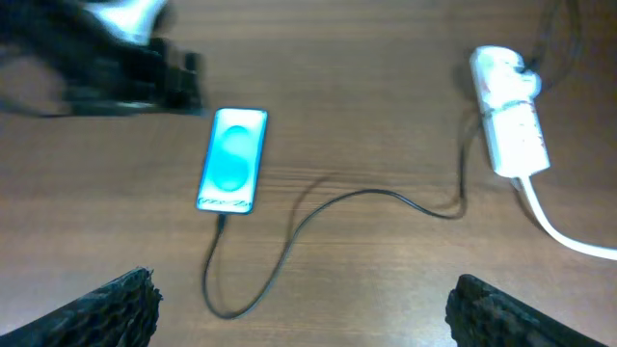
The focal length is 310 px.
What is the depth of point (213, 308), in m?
0.383
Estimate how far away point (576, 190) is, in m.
0.433
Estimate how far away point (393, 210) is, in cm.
42.5
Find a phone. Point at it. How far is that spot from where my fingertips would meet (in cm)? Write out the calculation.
Where the fingertips would meet: at (305, 287), depth ≈ 9.5 cm
Phone: at (226, 196), depth ≈ 42.8 cm
Ahead = object depth - fingertip depth = 42.8 - 9.5 = 33.3 cm
Right of the fingertips ≈ -10.9 cm
Down from the fingertips ≈ -0.3 cm
Straight-line distance = √(ahead² + right² + down²) = √(33.3² + (-10.9)² + (-0.3)²) = 35.0 cm
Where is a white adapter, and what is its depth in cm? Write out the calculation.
Pixel: (506, 87)
Edge pixels: (483, 116), (533, 105)
Apparent size = √((533 - 483)² + (116 - 105)²) = 51 px
True size ≈ 7.1 cm
Distance from the camera = focal length · true size / apparent size = 310 · 7.1 / 51 = 43.2 cm
